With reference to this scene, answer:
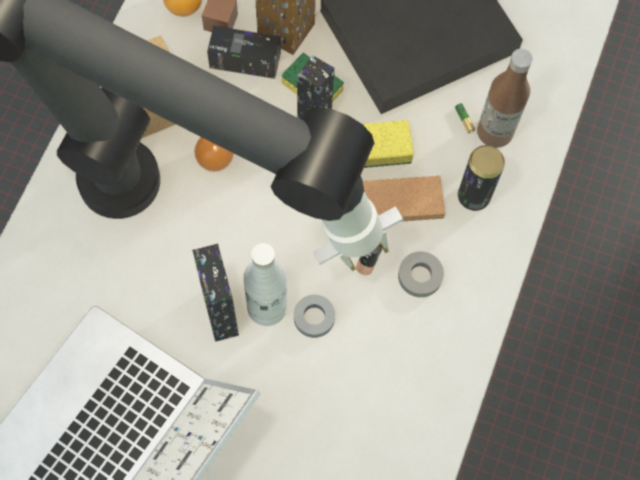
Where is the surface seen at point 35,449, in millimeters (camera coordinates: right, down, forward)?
(-405, 298, 1612)

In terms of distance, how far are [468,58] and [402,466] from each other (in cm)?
65.7

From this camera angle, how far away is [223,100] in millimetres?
1358

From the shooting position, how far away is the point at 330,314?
1.686m

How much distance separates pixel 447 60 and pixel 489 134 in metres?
0.143

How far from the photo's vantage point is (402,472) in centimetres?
162.3

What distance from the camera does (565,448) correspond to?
92.51 inches

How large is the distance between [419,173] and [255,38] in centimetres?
33.9

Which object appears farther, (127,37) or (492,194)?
(492,194)

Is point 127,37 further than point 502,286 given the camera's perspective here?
No

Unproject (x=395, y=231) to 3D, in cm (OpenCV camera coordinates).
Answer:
(11.7, -1.3, 175.6)

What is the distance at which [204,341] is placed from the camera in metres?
1.687

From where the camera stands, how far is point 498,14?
1.851m

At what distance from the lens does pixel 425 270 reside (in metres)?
1.734

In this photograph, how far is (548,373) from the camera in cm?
240.6

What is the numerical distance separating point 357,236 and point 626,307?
1.141 meters

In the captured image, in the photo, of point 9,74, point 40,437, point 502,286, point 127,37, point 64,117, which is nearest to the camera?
point 127,37
